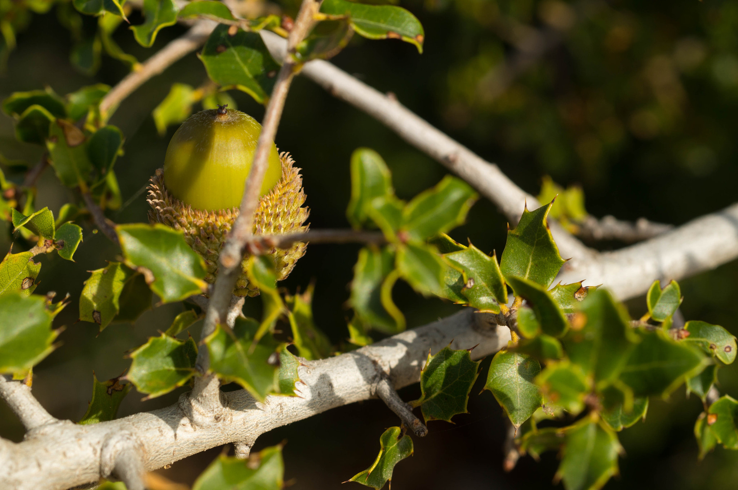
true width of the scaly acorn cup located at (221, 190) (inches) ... 0.8
